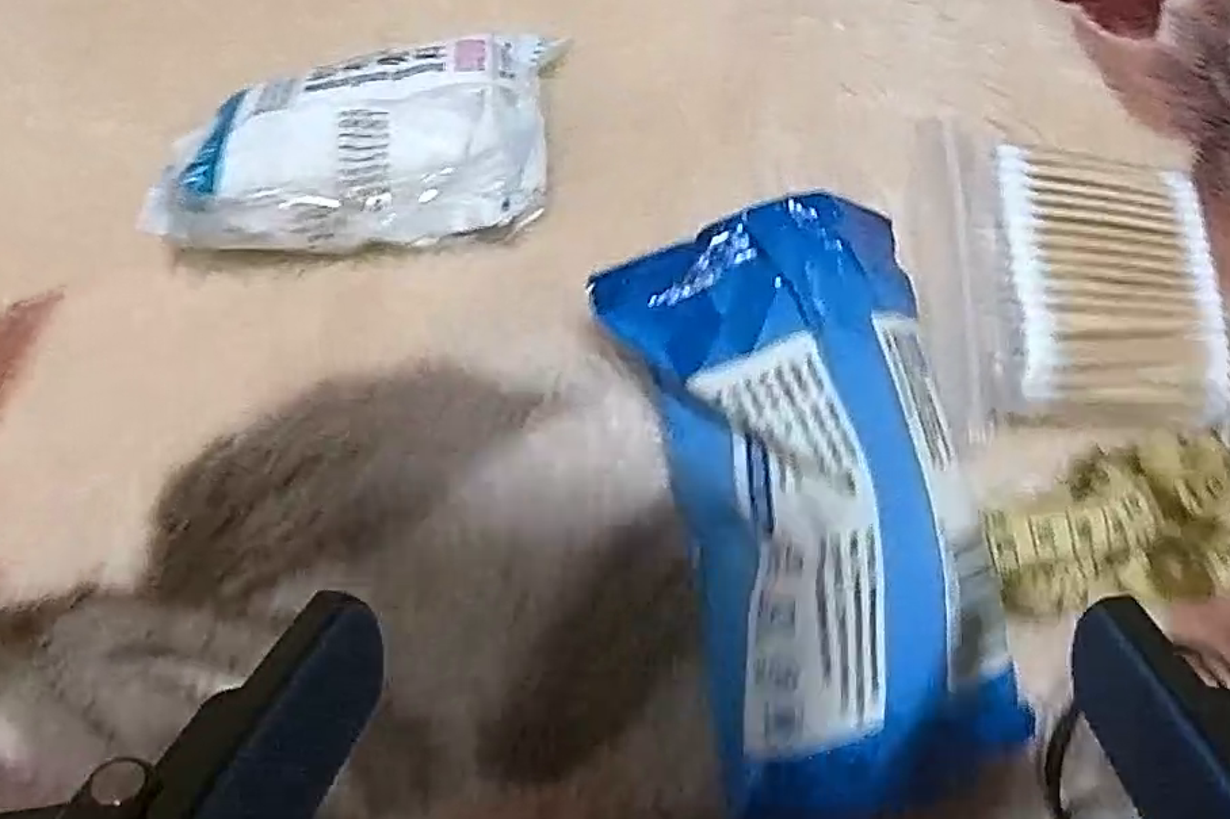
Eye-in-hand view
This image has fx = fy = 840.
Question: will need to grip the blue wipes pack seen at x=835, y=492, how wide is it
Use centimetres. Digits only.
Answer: 5.2

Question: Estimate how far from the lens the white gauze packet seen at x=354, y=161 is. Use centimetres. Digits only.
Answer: 15.7

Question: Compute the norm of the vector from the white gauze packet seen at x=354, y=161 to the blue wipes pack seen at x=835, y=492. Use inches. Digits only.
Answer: 4.6

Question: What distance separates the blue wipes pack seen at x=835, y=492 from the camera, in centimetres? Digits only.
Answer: 13.6

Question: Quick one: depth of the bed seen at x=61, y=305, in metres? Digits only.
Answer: 0.155

